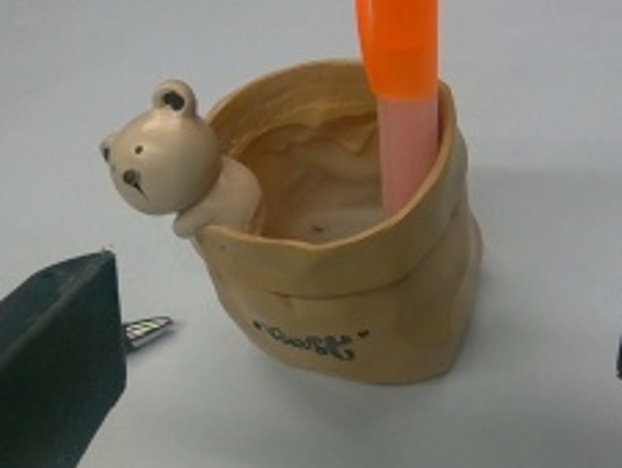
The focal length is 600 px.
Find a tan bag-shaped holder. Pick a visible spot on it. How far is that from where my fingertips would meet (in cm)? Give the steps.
Where the fingertips would meet: at (362, 289), depth ≈ 11.2 cm
Tan bag-shaped holder: at (342, 287), depth ≈ 14.2 cm
Forward = object depth - fingertip depth = 14.2 - 11.2 = 3.0 cm
Right of the fingertips ≈ -0.2 cm
Down from the fingertips ≈ 0.2 cm
Total distance = √(forward² + right² + down²) = √(3.0² + (-0.2)² + 0.2²) = 3.0 cm
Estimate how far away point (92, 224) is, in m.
0.29
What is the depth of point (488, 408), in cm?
17.2
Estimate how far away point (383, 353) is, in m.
0.17
